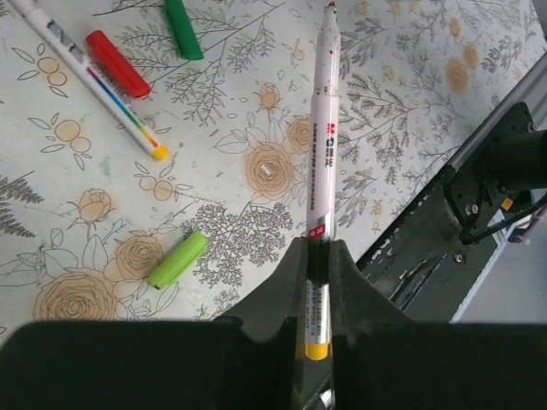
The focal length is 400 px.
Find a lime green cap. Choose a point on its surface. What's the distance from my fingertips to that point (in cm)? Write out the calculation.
Where the fingertips would meet: at (318, 245), depth ≈ 14.9 cm
Lime green cap: at (176, 259), depth ≈ 24.2 cm
Ahead = object depth - fingertip depth = 24.2 - 14.9 = 9.3 cm
Right of the fingertips ≈ -8.9 cm
Down from the fingertips ≈ 2.1 cm
Distance = √(ahead² + right² + down²) = √(9.3² + (-8.9)² + 2.1²) = 13.0 cm
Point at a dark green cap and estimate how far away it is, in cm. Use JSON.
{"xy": [183, 26], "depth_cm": 25.2}
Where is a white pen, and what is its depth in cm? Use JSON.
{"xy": [324, 145], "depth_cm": 13.7}
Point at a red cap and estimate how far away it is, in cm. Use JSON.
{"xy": [117, 62], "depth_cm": 22.8}
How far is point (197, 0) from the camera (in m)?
0.268
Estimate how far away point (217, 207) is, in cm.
26.9
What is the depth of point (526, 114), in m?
0.504
